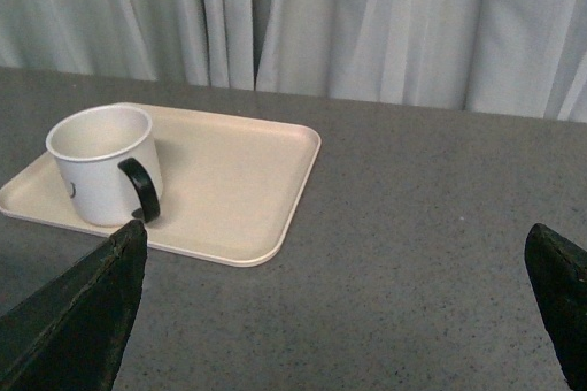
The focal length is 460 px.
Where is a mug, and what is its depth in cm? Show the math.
Position in the image: (98, 178)
Edge pixels: (61, 174), (157, 158)
Apparent size = sqrt((157 - 61)^2 + (174 - 158)^2) = 97 px
Actual size: about 8.4 cm
Distance from the camera = focal length * actual size / apparent size = 460 * 8.4 / 97 = 39.8 cm
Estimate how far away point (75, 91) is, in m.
0.70
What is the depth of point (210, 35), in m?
0.65
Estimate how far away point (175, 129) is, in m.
0.59
